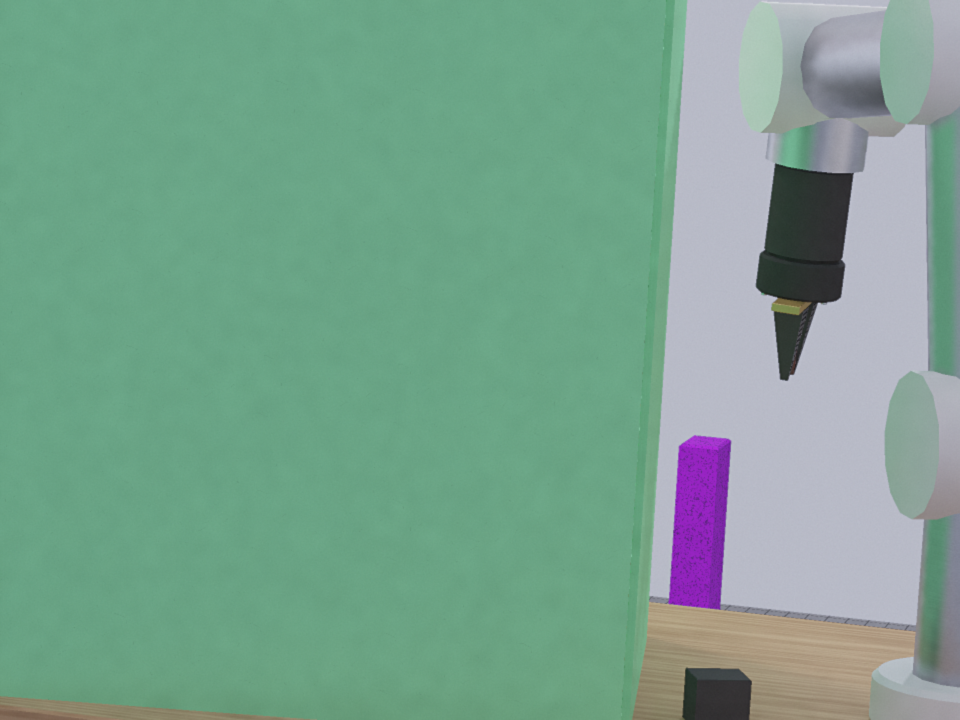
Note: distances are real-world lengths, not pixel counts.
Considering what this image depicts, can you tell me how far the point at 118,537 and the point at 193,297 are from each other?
0.16 m

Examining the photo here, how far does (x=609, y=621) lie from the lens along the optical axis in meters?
2.44

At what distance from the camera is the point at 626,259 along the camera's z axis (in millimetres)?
2404

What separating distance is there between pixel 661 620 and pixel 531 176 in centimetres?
52.9

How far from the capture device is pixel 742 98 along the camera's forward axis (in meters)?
2.85

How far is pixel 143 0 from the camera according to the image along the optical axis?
240.6 cm

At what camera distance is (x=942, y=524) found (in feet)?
8.19

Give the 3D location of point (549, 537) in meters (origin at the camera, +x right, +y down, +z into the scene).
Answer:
(0.044, 0.112, 2.432)

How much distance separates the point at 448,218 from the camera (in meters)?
2.41

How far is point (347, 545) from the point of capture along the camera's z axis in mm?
2444

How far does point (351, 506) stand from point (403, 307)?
131 mm

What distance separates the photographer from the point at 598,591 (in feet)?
7.99

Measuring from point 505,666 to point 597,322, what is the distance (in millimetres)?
228

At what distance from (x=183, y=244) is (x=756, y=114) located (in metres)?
0.56

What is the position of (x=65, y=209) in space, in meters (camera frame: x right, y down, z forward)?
(-0.261, -0.095, 2.429)

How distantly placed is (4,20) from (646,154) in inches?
16.13

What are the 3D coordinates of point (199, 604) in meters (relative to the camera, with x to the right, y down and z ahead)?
(-0.178, 0.155, 2.457)

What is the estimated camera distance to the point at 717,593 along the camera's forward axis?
607.4 centimetres
